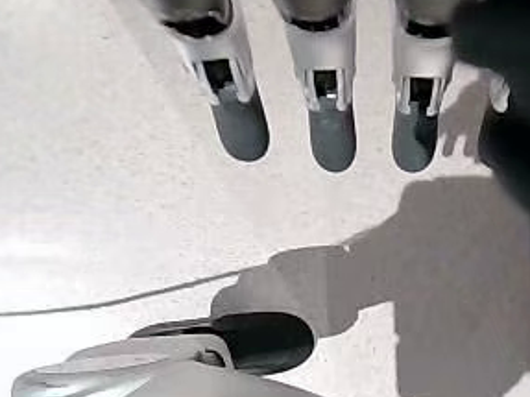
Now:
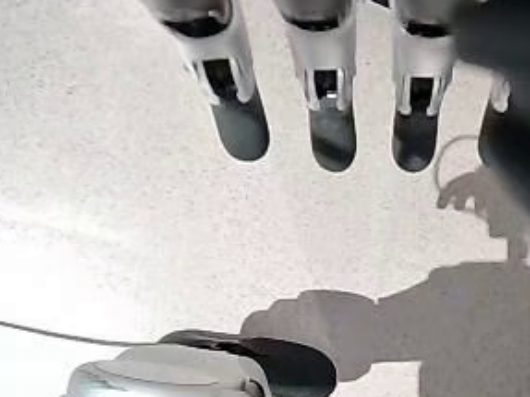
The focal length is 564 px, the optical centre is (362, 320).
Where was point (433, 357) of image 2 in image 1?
[404, 292]
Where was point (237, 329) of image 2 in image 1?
[209, 313]
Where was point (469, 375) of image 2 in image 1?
[444, 301]
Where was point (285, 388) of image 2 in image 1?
[258, 357]
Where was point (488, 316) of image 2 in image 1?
[448, 238]
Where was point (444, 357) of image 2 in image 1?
[414, 289]
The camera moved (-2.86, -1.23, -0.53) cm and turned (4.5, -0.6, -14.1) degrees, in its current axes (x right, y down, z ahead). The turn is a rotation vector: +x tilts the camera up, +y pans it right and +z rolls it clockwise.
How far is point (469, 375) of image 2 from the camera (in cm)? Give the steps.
Same point in image 1: (444, 301)
Lens distortion: small
Without the rotation = (444, 301) rotated by (-4.5, 0.6, 14.1) degrees = (447, 366)
Parallax in x = 447 - 469 = -22 px
Pixels from centre = 447 - 362 = 85 px
Depth = (focal length * move right - pixels from centre * move ahead) / parallax = (564 * (-2.86) - 85 * (-0.53)) / (-22) = (-1613.04 - (-45.05)) / (-22) = -1567.99 / (-22) = 71.3 cm
